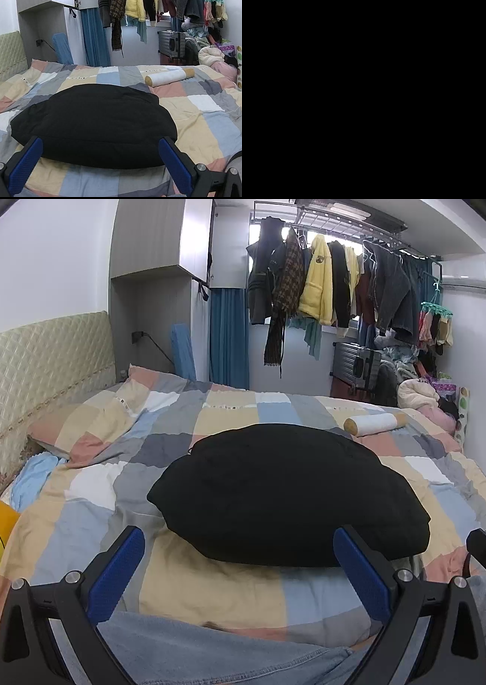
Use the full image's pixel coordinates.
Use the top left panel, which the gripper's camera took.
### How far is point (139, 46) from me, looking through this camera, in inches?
Close to 96 in.

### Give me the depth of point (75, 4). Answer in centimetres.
I'd estimate 169 cm.

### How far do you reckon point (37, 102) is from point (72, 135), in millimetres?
Roughly 532 mm.

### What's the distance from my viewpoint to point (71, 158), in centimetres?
Approximately 32 cm.

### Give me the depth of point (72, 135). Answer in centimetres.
Approximately 32 cm.

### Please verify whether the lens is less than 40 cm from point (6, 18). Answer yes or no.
No.

